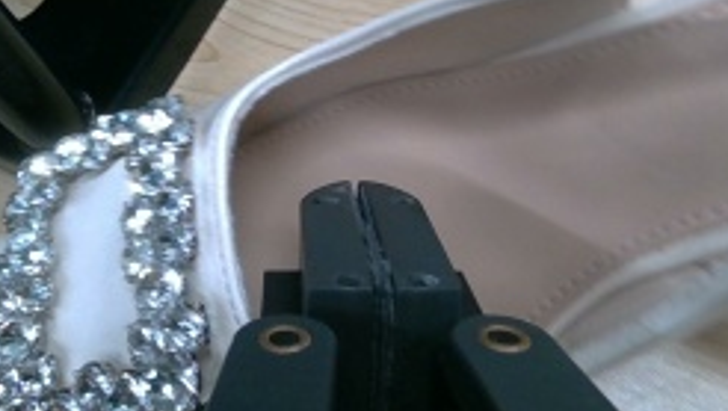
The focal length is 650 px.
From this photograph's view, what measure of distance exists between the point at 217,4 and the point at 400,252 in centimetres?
11.0

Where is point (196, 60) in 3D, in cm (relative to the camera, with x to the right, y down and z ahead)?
(-4.4, -3.8, 16.3)

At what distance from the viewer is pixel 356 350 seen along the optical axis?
7.7 centimetres

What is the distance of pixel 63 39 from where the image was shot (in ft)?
0.502

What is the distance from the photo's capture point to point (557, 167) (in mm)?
134

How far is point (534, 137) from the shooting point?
0.457 feet

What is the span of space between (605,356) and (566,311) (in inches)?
0.41

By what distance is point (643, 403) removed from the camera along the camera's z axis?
12.7 cm

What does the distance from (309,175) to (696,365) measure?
86 millimetres

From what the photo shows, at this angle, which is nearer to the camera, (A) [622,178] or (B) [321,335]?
(B) [321,335]

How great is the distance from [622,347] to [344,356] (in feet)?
0.186

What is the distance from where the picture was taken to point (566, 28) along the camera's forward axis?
0.487 feet

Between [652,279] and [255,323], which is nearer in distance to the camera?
[255,323]

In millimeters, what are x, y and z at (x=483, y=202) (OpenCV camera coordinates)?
(24, -1, 134)

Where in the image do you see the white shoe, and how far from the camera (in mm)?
[593,128], 137 mm

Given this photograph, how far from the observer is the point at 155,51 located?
15.2cm

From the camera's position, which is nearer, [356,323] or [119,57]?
[356,323]

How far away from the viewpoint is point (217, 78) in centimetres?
16.1
